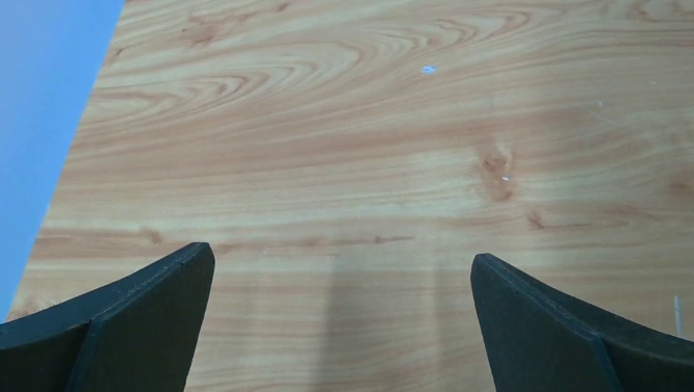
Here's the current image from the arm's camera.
Which is farther out, the spot at pixel (23, 330) or the spot at pixel (679, 121)?
the spot at pixel (679, 121)

Work out how far the spot at pixel (435, 100) is from the camera's viewpoint.
25.6 cm

Judging from the image, how far is the spot at pixel (634, 237) from the spot at pixel (679, 121)?
6.1 cm

